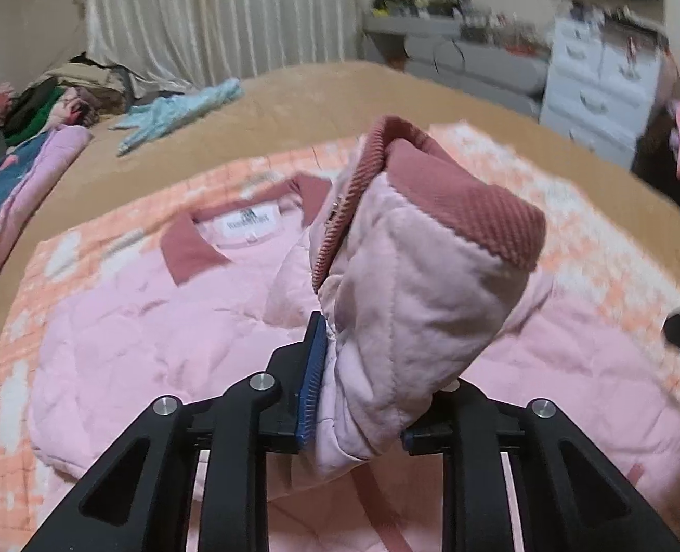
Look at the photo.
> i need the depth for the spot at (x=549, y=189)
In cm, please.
41.5 cm.
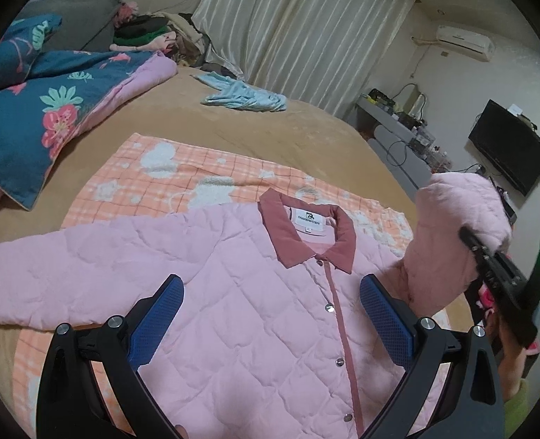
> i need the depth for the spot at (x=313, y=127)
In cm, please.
107.4 cm.
